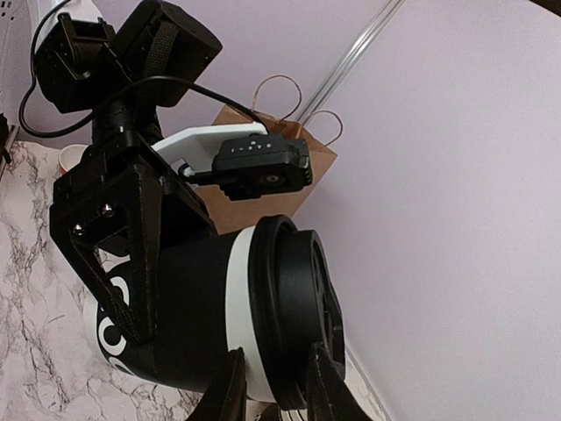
closest to cam between the surface at (186, 396) and the surface at (230, 240)?

the surface at (230, 240)

closest to cam between the surface at (433, 89) and the surface at (138, 319)?

the surface at (138, 319)

closest to cam between the surface at (413, 224) and the surface at (69, 301)?

the surface at (69, 301)

How far back from the lens is the surface at (462, 187)?

560 mm

